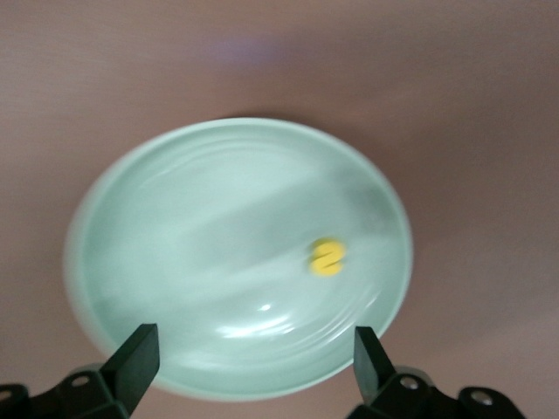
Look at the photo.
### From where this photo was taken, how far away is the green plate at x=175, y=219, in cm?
20.1 centimetres.

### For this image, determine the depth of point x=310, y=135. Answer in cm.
17.1 centimetres.

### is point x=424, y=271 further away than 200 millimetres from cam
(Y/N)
Y.

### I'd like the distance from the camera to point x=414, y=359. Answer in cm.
27.7 centimetres.

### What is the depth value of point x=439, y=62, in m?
0.183 metres.

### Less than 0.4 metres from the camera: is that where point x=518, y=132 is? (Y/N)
Y.

